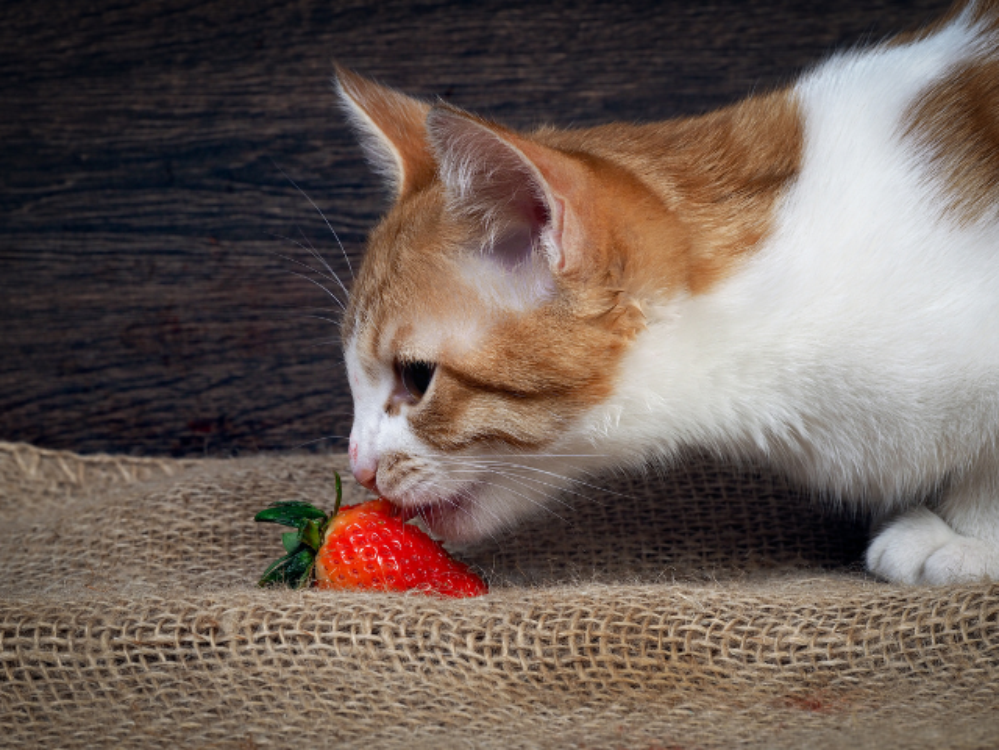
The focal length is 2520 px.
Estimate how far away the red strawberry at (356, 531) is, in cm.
63.4
